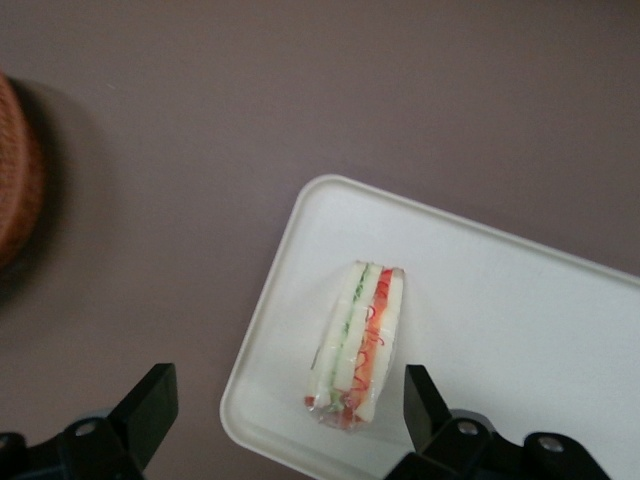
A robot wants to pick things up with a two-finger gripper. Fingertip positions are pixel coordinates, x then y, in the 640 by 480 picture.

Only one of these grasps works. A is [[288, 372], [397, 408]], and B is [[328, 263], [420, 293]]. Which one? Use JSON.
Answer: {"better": "A", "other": "slips"}

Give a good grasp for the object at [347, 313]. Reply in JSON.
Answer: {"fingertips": [[298, 339], [409, 386]]}

